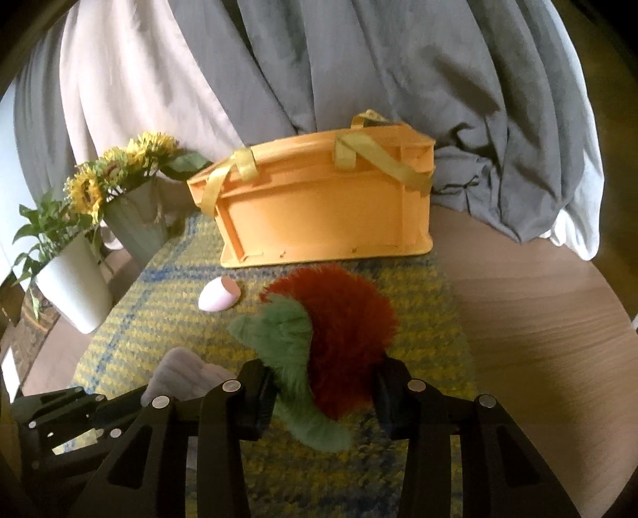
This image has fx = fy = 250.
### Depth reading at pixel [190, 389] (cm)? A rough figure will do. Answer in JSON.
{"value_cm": 12}

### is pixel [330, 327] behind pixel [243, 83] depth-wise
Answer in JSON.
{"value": false}

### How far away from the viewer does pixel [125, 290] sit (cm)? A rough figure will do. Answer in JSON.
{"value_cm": 36}

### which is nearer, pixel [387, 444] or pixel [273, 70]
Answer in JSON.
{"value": "pixel [387, 444]"}

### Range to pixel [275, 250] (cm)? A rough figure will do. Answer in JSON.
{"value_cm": 32}

